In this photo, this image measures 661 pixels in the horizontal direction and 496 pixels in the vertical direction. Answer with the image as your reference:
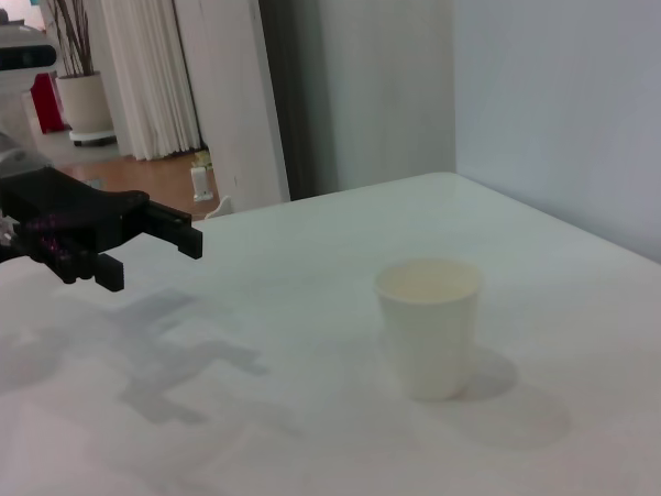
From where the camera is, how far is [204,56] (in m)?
2.394

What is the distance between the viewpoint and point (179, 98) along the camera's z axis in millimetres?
3560

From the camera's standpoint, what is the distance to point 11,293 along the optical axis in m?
0.685

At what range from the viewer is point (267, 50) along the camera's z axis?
194.8 centimetres

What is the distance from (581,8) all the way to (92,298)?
1.809ft

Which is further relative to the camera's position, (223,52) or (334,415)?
(223,52)

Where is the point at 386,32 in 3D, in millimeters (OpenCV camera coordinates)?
(111, -426, 1323)

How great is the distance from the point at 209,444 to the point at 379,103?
1.100m

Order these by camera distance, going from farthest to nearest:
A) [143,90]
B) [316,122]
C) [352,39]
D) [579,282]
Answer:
1. [143,90]
2. [316,122]
3. [352,39]
4. [579,282]

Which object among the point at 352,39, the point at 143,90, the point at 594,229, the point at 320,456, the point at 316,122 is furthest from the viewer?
the point at 143,90

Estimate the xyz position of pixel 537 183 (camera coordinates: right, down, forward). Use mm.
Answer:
(239, -75, 768)

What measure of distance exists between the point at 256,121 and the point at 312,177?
23.1 cm

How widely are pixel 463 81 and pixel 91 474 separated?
25.69 inches

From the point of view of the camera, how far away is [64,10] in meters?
3.361

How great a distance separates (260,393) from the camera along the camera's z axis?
0.484 metres

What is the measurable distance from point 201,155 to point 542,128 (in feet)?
9.863

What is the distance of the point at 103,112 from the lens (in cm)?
371.7

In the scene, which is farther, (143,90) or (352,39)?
(143,90)

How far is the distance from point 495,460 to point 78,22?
354.3 centimetres

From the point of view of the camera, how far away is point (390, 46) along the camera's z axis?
1.322 m

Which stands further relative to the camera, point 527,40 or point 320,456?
point 527,40

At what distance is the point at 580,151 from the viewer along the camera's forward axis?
692 mm

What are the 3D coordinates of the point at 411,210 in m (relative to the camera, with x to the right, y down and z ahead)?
(0.100, -0.046, 0.812)
